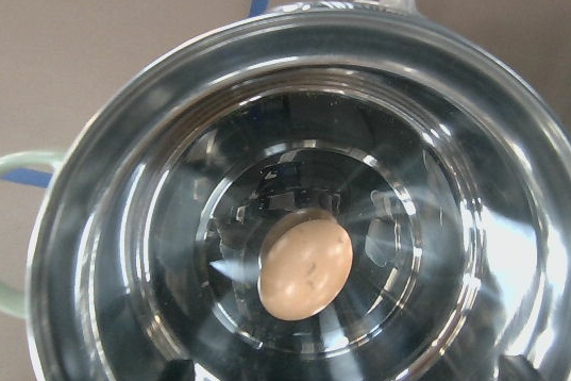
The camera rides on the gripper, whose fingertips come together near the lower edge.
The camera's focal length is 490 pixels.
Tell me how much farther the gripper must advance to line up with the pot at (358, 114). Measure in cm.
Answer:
15 centimetres more.
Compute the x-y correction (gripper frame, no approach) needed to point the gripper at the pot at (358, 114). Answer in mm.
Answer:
You'd move 21 millimetres to the right and 89 millimetres up.
